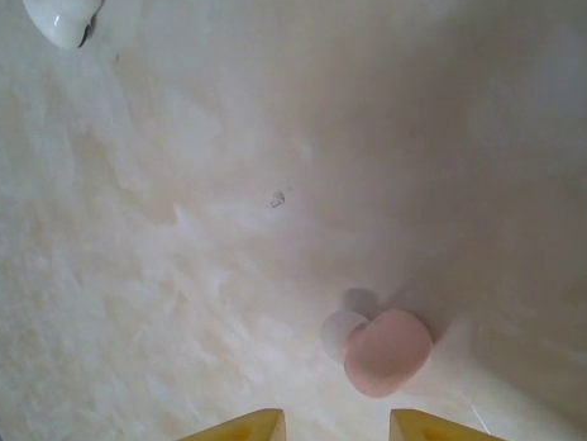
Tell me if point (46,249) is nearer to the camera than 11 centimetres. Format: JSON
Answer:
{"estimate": false}
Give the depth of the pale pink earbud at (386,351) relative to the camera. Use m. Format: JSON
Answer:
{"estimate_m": 0.103}
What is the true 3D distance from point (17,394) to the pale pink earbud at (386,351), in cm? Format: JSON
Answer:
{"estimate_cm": 36.2}
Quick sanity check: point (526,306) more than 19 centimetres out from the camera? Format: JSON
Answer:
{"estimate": false}
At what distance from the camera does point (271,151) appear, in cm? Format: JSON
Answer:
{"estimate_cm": 12.2}
